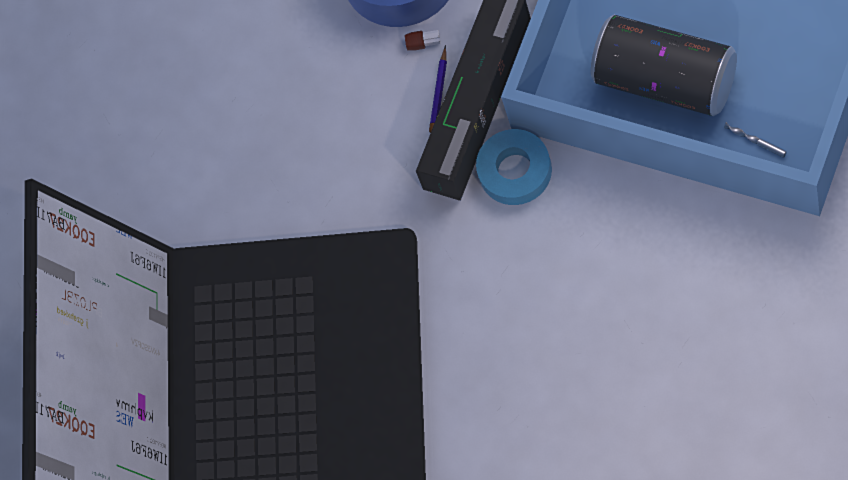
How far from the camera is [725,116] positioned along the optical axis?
10.201ft

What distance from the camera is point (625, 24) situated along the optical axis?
10.139 feet

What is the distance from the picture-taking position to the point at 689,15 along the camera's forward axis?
3.151 meters

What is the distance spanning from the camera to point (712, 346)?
9.957ft

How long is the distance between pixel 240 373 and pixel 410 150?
0.873 feet

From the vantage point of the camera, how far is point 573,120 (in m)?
3.061

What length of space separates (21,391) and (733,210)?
0.677 m

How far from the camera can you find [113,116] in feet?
10.516

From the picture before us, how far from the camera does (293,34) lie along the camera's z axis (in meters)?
3.208

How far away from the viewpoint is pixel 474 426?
9.978 feet

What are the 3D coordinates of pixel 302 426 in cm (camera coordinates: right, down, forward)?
(-11.0, 16.9, 305.2)

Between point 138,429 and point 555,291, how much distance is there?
39.9 centimetres

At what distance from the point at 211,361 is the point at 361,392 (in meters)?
0.144

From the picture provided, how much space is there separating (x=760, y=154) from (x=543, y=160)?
19.9 centimetres

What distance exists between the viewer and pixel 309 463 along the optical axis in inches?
119.61

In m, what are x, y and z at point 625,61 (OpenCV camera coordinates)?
(0.184, -0.163, 3.077)

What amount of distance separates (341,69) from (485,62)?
153 mm

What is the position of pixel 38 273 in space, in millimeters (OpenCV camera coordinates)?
(-336, 29, 2943)
